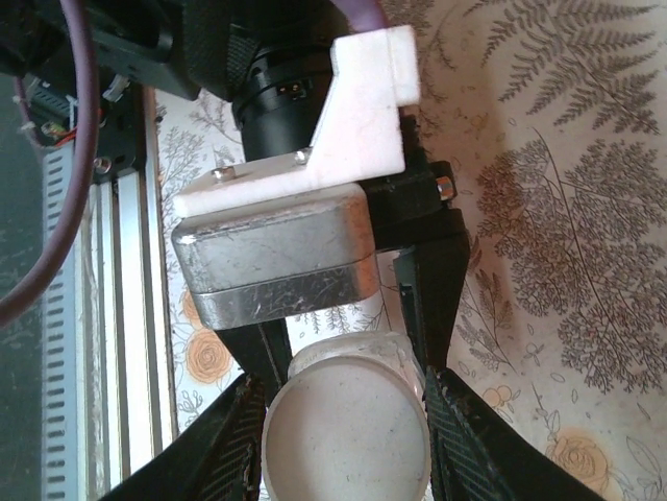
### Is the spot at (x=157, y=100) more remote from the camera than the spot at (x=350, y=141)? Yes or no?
Yes

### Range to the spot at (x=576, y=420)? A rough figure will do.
9 in

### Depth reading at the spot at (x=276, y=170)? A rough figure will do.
4 in

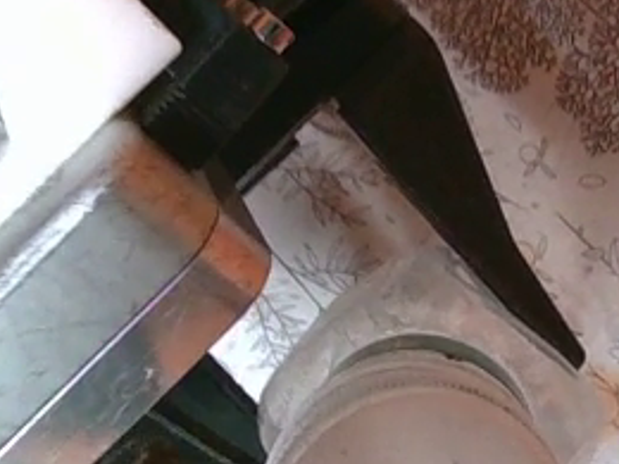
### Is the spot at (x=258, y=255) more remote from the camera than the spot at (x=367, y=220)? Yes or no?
No

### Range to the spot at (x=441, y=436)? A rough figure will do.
4 in

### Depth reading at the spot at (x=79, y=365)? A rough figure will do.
4 in

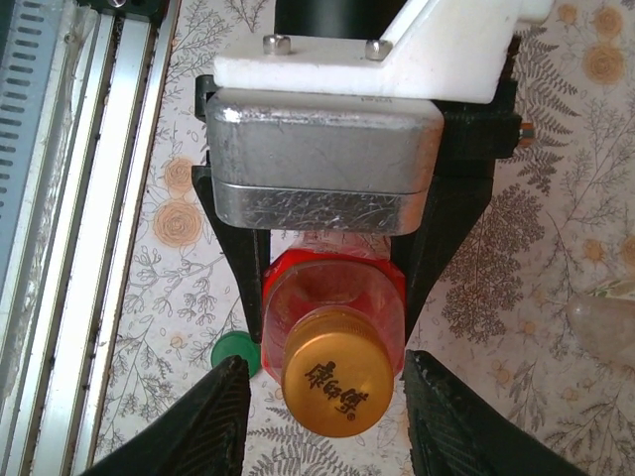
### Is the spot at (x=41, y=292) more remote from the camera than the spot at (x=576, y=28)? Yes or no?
No

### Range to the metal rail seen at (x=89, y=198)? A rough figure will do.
12 in

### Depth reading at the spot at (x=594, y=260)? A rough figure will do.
13 in

